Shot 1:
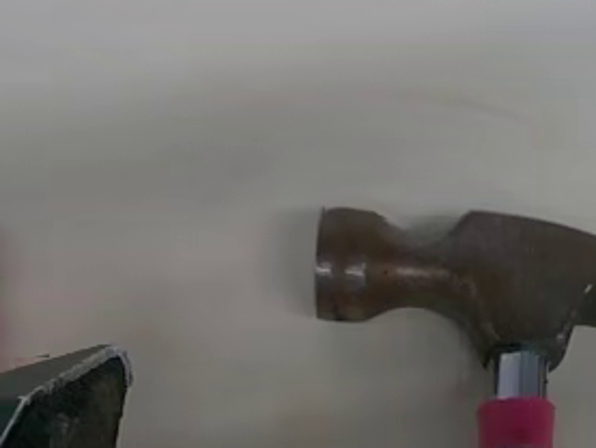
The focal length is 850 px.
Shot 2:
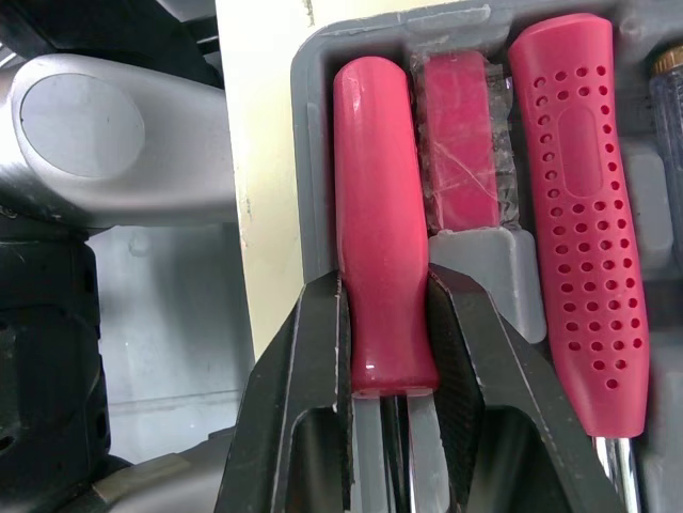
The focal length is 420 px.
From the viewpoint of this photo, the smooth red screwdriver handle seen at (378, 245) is 8.5 centimeters away.
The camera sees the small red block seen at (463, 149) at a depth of 10.2 centimeters.
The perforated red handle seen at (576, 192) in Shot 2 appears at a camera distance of 9.7 centimeters.
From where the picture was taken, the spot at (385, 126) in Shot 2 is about 9.2 centimeters away.
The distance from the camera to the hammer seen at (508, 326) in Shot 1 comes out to 13.0 centimeters.
